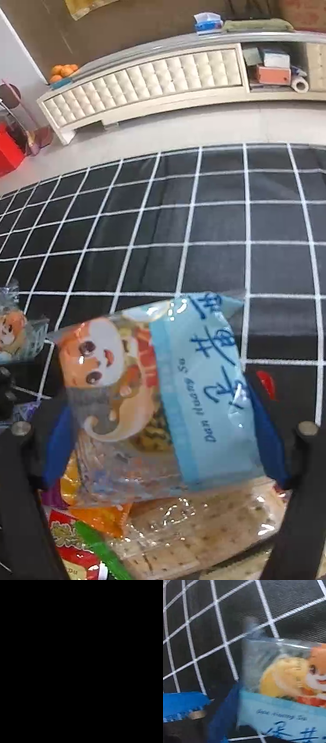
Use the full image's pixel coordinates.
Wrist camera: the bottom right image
Looking through the camera, the surface at [287, 613] is about ten centimetres away.
Of the surface at [220, 658] and the surface at [171, 596], the one farther from the camera is the surface at [171, 596].
In this image, the depth of the surface at [177, 652] is roughly sixteen centimetres.
In camera coordinates, the surface at [195, 674] has a depth of fifteen centimetres.
The direct distance between the surface at [287, 613] and the surface at [195, 674] works out to ten centimetres.
In camera coordinates, the surface at [256, 733] has a depth of twelve centimetres.
